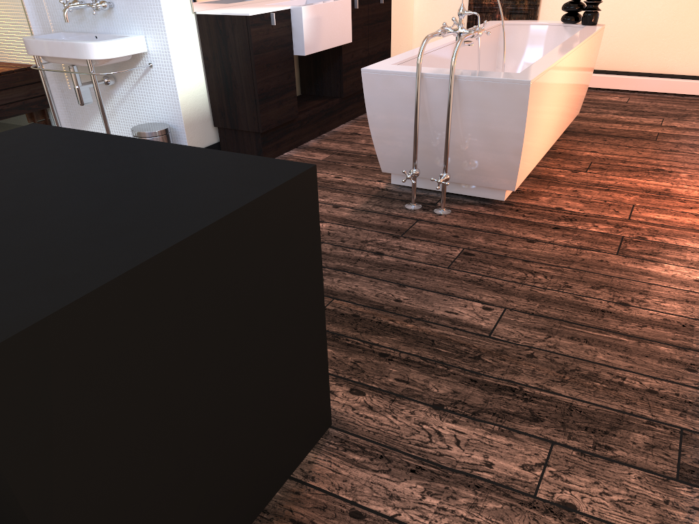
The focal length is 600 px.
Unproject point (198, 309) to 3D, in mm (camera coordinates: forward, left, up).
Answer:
(1032, 257, -40)

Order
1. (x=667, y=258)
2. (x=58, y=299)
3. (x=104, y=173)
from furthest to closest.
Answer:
(x=667, y=258), (x=104, y=173), (x=58, y=299)

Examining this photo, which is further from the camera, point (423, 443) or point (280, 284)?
point (423, 443)

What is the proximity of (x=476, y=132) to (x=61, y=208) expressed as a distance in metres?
2.16

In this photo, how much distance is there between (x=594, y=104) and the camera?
493 centimetres

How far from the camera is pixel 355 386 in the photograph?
1.86 meters

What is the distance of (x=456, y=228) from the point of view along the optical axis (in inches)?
112

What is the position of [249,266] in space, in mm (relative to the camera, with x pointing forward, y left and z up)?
(1134, 187, 37)

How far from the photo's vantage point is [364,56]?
4568 mm

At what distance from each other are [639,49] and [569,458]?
489cm

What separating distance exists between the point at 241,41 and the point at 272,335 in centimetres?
262

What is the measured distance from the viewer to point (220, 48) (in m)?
3.48

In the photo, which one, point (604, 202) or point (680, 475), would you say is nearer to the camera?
point (680, 475)

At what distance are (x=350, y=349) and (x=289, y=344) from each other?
2.26 ft

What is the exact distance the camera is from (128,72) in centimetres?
356

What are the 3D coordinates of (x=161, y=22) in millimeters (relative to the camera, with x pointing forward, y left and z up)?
(3278, 1019, 1431)

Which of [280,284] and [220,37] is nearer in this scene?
[280,284]

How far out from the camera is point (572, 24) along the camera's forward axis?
13.8 ft

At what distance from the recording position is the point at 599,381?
1853mm

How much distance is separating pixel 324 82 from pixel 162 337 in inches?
150

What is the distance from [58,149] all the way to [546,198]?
8.04ft

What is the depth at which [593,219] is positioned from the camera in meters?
2.91

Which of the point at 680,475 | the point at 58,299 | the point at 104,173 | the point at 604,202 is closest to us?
the point at 58,299
